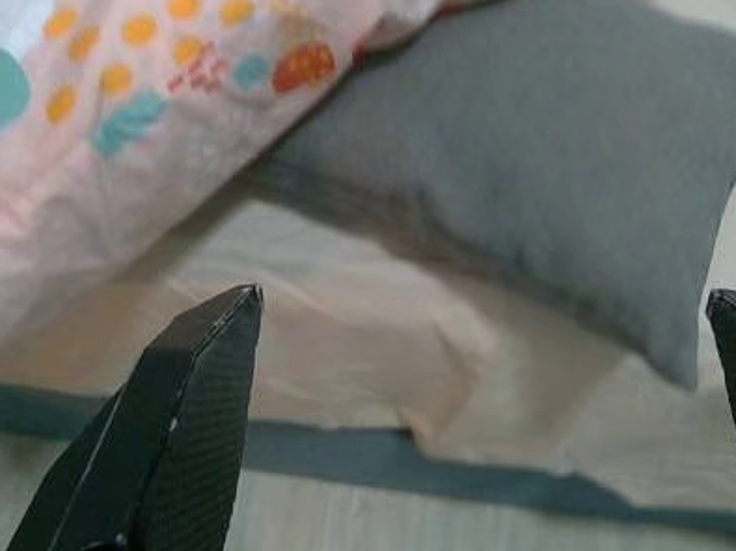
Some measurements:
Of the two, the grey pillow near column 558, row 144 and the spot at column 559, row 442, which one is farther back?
The spot at column 559, row 442 sits farther back.

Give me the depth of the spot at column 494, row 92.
Roughly 0.422 metres from the viewpoint.

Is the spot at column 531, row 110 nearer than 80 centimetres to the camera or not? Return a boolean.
true

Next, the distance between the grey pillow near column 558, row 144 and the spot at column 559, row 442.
0.265 metres or so.

